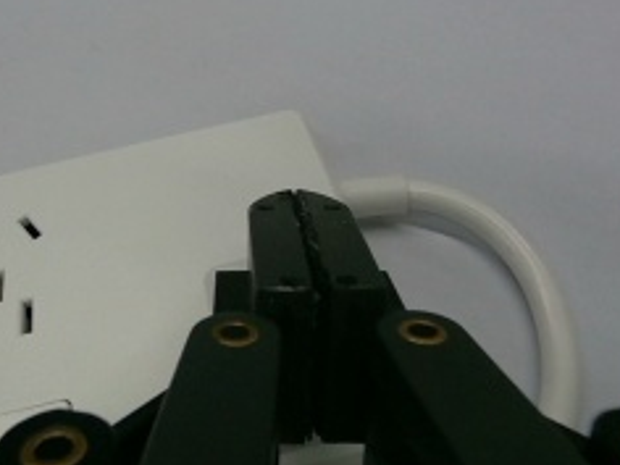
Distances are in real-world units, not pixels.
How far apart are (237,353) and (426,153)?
0.12 meters

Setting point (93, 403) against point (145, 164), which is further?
point (145, 164)

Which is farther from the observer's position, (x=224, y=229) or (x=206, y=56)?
(x=206, y=56)

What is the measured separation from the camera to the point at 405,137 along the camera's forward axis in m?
0.17

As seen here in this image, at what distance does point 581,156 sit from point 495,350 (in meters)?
0.07

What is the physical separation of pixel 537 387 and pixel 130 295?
0.288 ft

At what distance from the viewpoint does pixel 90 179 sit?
13.3 centimetres

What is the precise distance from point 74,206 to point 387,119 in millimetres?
97

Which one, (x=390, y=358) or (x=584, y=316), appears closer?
(x=390, y=358)

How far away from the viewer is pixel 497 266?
0.15m

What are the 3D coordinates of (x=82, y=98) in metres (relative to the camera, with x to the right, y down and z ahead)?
(-0.078, -0.046, 0.186)

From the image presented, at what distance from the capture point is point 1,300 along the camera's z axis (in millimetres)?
115

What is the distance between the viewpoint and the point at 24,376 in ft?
0.34

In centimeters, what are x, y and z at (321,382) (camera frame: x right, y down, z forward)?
(0.1, 2.0, 8.0)

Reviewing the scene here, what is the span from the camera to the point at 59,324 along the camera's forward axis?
110 millimetres

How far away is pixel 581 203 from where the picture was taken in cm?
15.8

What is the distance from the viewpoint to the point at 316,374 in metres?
0.08

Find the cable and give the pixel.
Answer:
(526, 264)
